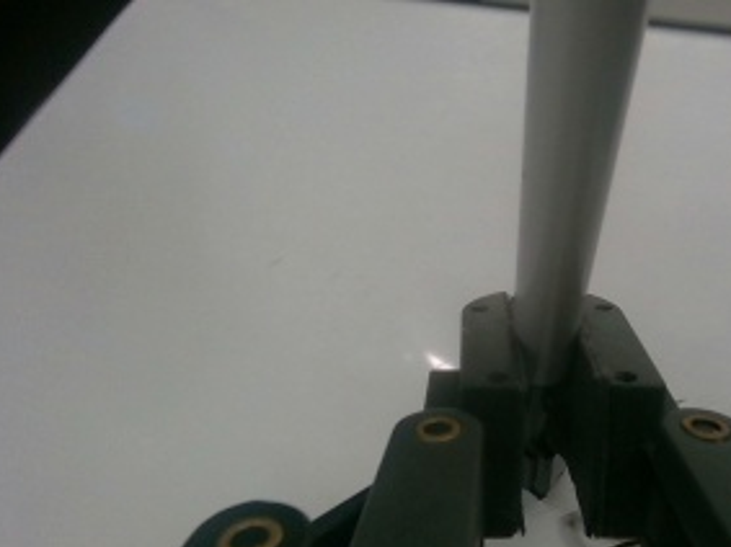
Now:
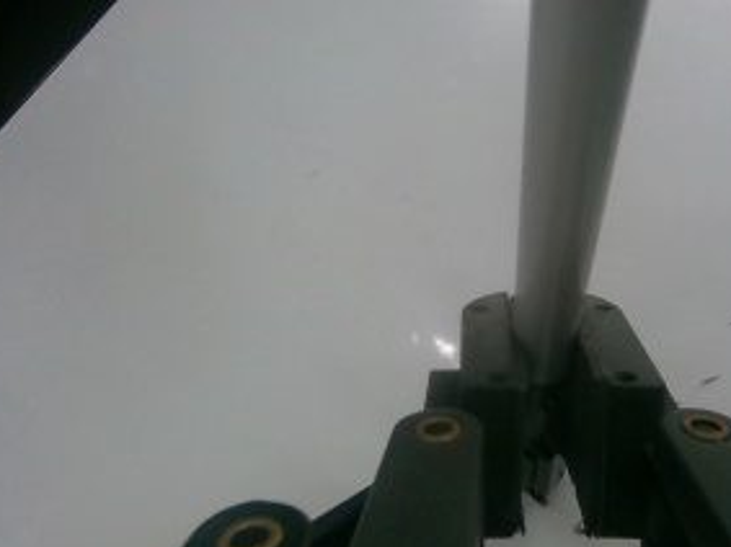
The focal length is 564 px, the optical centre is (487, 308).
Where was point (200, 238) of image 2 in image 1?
[162, 331]
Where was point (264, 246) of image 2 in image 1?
[228, 341]
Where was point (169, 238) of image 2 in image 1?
[130, 330]
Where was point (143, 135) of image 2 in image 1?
[103, 214]
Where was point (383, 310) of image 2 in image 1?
[352, 417]
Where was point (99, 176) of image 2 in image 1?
[59, 259]
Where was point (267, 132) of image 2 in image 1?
[230, 213]
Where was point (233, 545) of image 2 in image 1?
on the gripper
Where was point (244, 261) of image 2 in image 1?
[207, 358]
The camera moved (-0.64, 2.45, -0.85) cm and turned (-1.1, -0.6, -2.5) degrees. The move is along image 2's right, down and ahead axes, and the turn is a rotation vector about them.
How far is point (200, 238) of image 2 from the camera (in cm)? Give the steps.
Same point in image 1: (162, 331)
Lens distortion: small
Corrected for the turn = (162, 331) rotated by (1.1, 0.6, 2.5) degrees = (169, 306)
Parallax in y = 306 − 238 = 68 px
Pixels from centre = 306 − 308 = -2 px
Depth = (focal length × move down − pixels from centre × move ahead) / parallax = (564 × 2.45 − (-2) × (-0.85)) / 68 = (1381.8 − 1.7) / 68 = 1380.1 / 68 = 20.3 cm
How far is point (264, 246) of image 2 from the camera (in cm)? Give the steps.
Same point in image 1: (228, 341)
Lens distortion: small
Corrected for the turn = (228, 341) rotated by (1.1, 0.6, 2.5) degrees = (234, 319)
Parallax in y = 319 − 246 = 73 px
Pixels from centre = 319 − 308 = 11 px
Depth = (focal length × move down − pixels from centre × move ahead) / parallax = (564 × 2.45 − 11 × (-0.85)) / 73 = (1381.8 − (-9.35)) / 73 = 1391.15 / 73 = 19.1 cm
